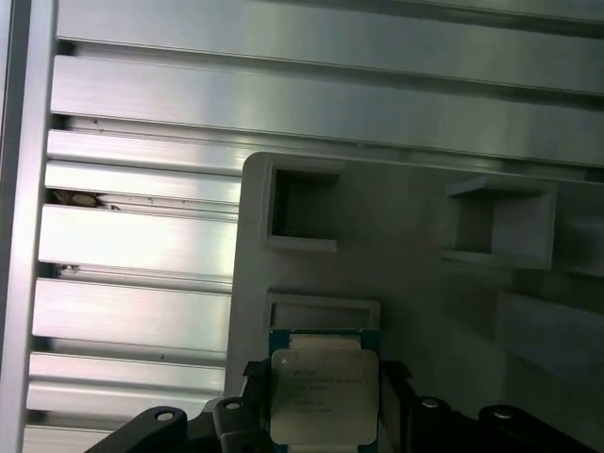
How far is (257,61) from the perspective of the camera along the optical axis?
20.0 cm

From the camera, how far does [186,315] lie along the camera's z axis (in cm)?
20.0

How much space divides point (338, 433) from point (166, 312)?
0.109 m

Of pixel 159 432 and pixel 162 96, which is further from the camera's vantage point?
pixel 162 96

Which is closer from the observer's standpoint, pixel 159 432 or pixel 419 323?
pixel 159 432

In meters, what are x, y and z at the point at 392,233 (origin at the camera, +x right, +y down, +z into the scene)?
(0.047, 0.001, 0.196)

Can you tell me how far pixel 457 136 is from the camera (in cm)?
20.3

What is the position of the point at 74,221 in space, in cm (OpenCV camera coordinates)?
(-12.2, -0.5, 19.8)

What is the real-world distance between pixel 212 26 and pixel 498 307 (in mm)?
214

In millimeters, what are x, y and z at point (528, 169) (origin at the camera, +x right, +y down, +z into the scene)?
(126, -34, 206)

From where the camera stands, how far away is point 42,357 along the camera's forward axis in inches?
7.83

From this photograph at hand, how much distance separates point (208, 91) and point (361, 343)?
150mm

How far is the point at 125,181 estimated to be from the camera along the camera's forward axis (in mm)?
199

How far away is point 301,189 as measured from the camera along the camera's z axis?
0.194 meters

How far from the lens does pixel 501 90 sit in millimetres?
204

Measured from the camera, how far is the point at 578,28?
20.5 centimetres

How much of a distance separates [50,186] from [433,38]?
8.72 inches

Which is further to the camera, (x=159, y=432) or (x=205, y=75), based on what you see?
(x=205, y=75)

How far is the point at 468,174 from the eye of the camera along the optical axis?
0.196m

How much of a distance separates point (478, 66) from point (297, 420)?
0.200m

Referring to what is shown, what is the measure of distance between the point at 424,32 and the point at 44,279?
244 millimetres
